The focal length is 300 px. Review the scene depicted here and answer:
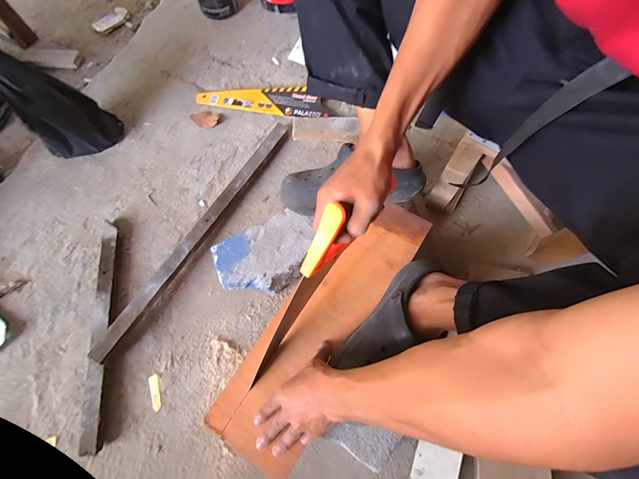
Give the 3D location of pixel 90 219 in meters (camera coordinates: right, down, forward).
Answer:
(-0.495, -0.043, 0.641)

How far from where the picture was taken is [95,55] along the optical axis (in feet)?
2.813

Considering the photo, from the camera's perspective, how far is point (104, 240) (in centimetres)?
60.5

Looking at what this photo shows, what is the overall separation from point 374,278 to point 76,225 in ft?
2.085

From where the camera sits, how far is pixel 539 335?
162mm

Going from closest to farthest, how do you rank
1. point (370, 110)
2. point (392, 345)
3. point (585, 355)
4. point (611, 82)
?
1. point (585, 355)
2. point (611, 82)
3. point (392, 345)
4. point (370, 110)

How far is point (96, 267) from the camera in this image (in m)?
0.608

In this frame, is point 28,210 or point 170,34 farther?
point 170,34

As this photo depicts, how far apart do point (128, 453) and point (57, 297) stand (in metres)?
0.326

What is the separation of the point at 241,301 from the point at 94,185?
43.5cm

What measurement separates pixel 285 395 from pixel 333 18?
558 millimetres

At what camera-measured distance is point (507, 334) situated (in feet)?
0.598

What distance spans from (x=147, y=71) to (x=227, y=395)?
2.714 ft

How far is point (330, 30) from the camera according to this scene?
47.4 centimetres

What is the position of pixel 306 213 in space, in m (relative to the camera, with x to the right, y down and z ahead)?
(-0.024, -0.048, 0.551)

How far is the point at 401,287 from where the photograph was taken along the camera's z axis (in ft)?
1.487

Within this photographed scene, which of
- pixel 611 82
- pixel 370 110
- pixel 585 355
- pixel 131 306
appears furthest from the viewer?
pixel 131 306

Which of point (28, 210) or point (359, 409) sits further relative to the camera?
point (28, 210)

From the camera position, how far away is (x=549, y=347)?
15.3 cm

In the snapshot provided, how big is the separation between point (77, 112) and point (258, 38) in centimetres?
50.7

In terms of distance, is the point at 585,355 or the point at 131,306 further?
the point at 131,306

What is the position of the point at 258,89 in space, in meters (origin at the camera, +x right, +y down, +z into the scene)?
(-0.158, -0.388, 0.768)

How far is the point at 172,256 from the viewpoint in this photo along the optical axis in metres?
0.580
